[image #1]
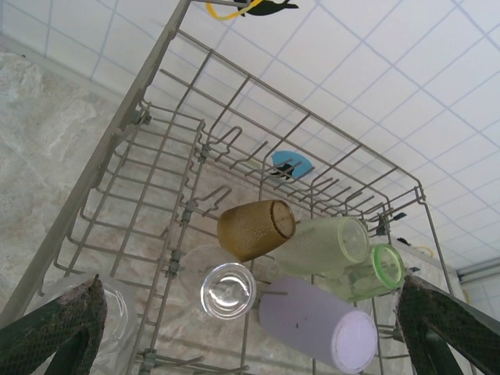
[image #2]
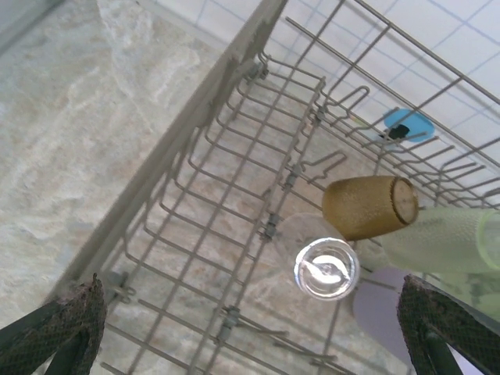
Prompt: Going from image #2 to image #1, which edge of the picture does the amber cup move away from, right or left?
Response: right

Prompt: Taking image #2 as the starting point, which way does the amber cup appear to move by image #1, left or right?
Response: left

